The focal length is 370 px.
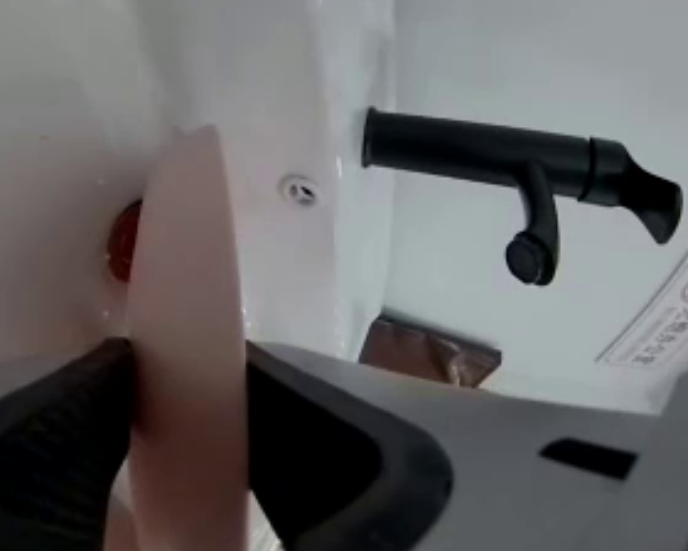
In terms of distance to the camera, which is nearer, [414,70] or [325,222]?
[325,222]

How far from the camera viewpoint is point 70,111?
0.134 m

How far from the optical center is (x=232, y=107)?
0.656 ft

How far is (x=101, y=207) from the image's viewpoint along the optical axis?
180 millimetres

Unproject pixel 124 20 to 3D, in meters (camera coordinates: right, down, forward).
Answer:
(-0.108, -0.134, 0.141)

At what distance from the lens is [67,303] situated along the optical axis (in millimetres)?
180

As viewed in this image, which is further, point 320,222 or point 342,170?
point 320,222

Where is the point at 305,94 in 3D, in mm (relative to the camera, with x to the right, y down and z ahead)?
(-16, -97, 191)

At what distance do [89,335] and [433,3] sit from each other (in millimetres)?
357

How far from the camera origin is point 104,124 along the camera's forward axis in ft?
0.520

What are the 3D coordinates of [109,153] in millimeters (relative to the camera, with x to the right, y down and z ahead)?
(-127, -64, 170)

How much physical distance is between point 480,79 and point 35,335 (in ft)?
1.258

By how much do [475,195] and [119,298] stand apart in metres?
0.362

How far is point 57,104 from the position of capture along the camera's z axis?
125 millimetres

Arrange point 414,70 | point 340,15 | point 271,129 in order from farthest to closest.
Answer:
point 414,70
point 271,129
point 340,15

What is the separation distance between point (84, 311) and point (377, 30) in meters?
0.268

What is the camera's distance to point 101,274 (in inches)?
7.85

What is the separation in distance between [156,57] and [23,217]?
121mm

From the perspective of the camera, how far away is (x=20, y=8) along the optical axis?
0.085 meters

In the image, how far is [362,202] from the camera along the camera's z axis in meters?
0.312

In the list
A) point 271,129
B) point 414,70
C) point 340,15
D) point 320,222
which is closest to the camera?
point 340,15

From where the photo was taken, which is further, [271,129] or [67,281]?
[271,129]

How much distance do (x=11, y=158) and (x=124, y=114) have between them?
0.076m
